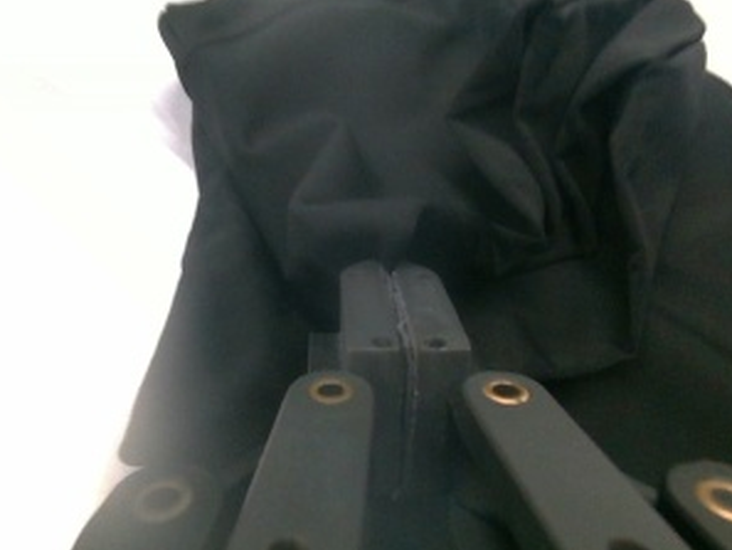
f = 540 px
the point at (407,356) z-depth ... 8.3 centimeters
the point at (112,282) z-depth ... 15.2 centimeters
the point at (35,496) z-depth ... 12.1 centimeters
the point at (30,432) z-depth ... 12.9 centimeters
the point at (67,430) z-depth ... 12.9 centimeters
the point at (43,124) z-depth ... 19.0 centimeters
